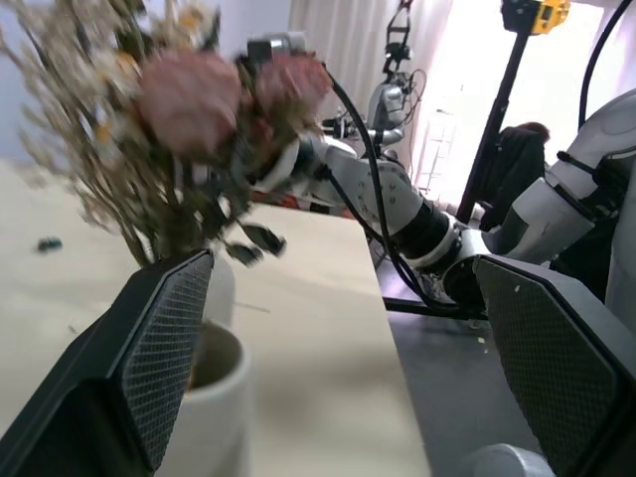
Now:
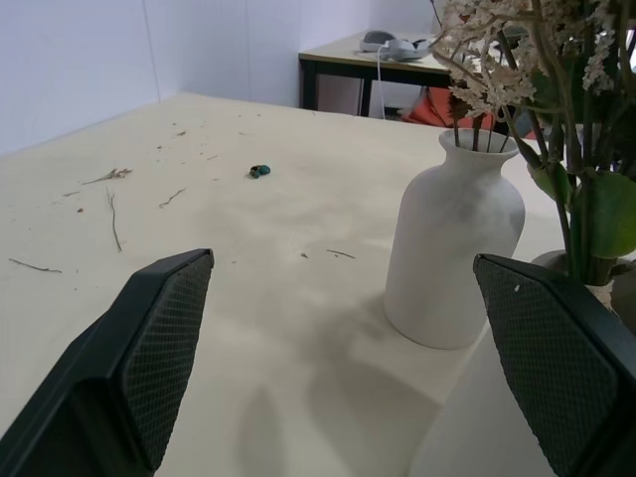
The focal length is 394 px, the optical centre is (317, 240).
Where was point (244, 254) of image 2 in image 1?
[4, 319]
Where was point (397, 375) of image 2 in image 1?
hidden
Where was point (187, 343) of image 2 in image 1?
on the gripper
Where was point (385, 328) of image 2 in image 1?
hidden
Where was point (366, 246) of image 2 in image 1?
hidden
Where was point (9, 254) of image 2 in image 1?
out of view
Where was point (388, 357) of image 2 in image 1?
hidden
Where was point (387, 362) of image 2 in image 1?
hidden
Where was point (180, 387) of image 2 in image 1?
on the gripper
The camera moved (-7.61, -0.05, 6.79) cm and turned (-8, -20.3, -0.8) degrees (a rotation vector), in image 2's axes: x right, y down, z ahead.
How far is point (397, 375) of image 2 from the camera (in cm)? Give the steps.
Match in image 1: hidden, so can't triangulate
Depth: about 25.5 cm
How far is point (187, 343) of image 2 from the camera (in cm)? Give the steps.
Match in image 1: it moves with the camera, so can't triangulate
Depth: about 8.1 cm
